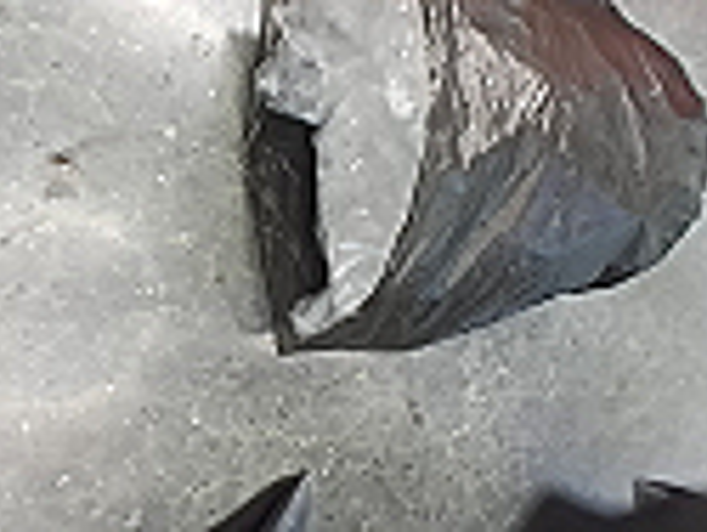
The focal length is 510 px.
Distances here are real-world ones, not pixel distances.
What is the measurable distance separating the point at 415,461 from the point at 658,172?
1.135 ft

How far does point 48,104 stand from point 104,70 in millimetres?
47

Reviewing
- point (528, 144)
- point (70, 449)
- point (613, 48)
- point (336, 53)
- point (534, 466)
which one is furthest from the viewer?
point (534, 466)

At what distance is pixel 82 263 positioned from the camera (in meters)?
0.393

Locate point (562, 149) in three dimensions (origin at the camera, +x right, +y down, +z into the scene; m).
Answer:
(0.108, -0.060, 0.259)

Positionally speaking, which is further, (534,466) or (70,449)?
(534,466)

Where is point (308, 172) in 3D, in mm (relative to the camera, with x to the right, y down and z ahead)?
(-37, -78, 430)

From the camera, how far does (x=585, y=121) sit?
0.855ft

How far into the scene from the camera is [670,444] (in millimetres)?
687

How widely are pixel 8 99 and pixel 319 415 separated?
1.114ft

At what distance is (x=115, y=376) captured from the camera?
402 mm

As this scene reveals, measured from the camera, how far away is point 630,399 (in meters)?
0.647

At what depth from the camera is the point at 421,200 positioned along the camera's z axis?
231 mm

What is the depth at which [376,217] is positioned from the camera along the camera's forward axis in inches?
10.19

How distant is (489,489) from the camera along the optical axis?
54.5 cm

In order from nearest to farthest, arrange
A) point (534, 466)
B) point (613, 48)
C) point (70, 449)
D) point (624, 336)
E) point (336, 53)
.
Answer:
point (613, 48), point (336, 53), point (70, 449), point (534, 466), point (624, 336)

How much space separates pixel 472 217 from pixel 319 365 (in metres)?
0.256

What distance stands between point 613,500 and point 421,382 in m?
0.356

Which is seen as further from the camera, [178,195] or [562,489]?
[562,489]

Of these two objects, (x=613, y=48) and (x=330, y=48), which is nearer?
(x=613, y=48)

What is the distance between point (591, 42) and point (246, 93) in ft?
0.900

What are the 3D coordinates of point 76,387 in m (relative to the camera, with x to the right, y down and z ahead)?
(-0.204, 0.090, 0.392)

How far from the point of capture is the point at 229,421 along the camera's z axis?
433mm
